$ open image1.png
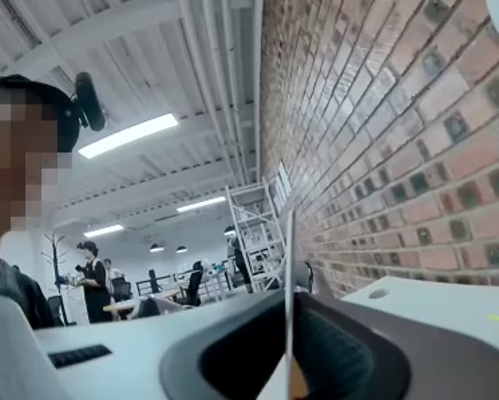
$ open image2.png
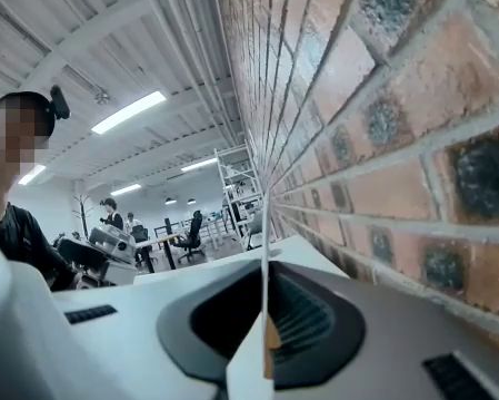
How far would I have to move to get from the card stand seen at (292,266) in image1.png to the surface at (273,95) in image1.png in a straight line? About 1.5 m.
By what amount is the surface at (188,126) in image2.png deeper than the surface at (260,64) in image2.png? About 3.2 m.
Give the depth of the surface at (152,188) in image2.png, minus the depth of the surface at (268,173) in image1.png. 1.9 m.
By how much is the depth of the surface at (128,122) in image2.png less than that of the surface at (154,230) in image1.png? 2.4 m.
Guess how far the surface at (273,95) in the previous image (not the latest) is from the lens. About 1.4 m.
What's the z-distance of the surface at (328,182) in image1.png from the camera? About 0.9 m.
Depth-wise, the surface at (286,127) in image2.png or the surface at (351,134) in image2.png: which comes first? The surface at (351,134) in image2.png.
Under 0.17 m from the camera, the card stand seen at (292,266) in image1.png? Yes.
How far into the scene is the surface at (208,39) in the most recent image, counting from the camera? About 1.5 m.
